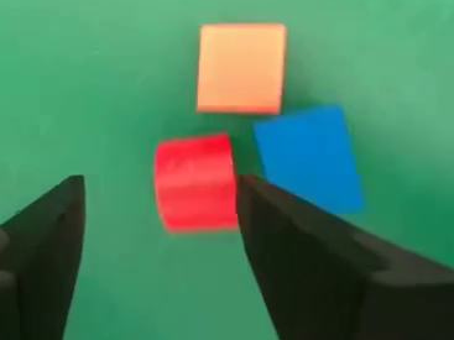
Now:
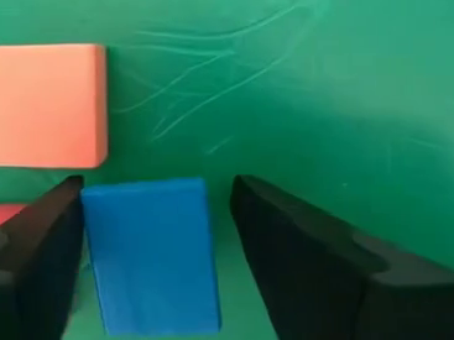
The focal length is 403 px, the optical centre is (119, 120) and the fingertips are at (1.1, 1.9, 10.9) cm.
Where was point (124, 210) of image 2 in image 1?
[285, 133]
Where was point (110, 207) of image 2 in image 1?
[274, 133]
